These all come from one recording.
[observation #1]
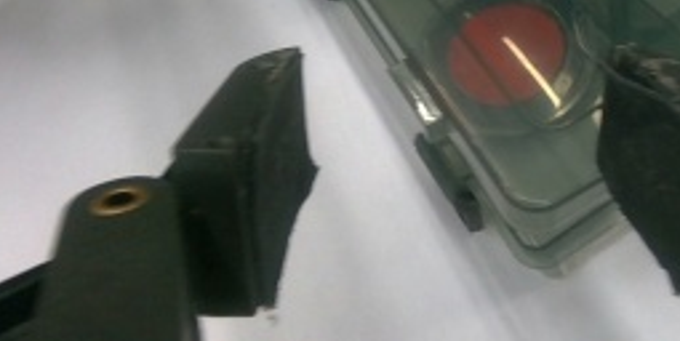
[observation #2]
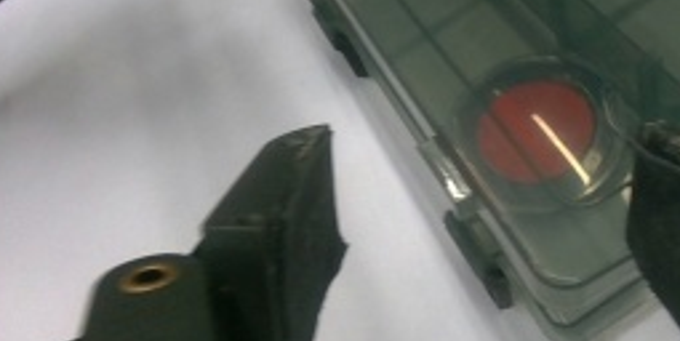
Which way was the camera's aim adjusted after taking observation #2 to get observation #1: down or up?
down

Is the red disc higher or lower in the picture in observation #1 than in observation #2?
higher

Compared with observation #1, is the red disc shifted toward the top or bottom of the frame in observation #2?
bottom

